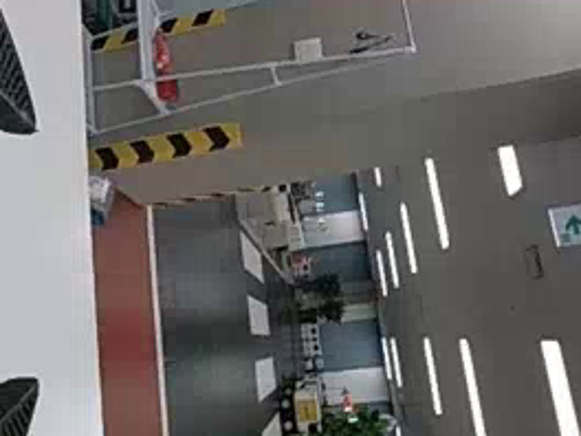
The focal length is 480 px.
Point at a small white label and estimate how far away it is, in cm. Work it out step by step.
Position in the image: (575, 225)
Opposite edges: (572, 205), (578, 246)
Size in pixels = √((578 - 572)² + (246 - 205)²) = 41 px
Actual size ≈ 23.8 cm
Depth = focal length · actual size / size in pixels = 480 · 23.8 / 41 = 278.6 cm
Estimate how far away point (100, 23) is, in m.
2.549
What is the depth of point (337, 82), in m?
2.164
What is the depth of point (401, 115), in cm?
220.1
